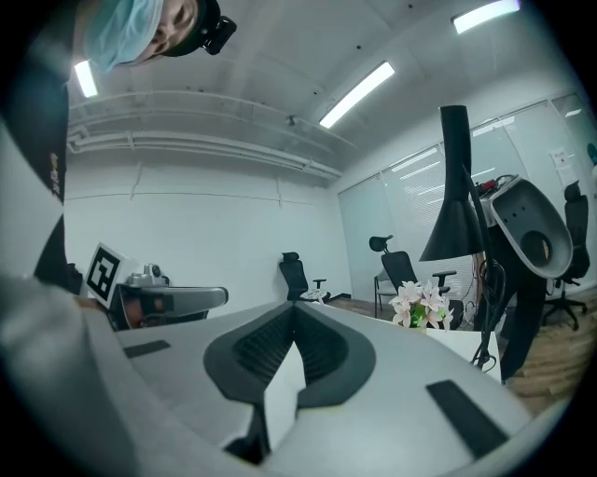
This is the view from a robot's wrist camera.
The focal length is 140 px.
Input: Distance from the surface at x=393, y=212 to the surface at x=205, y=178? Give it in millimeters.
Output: I'd say 3229 mm.
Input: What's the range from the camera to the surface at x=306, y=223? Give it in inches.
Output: Looks like 111.5 in.
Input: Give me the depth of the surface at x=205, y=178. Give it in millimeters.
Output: It's about 2034 mm away.
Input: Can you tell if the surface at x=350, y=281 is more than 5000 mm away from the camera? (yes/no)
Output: No
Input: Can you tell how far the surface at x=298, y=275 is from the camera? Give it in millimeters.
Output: Somewhere near 2306 mm.
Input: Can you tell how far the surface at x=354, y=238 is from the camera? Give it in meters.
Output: I'd say 2.813 m.
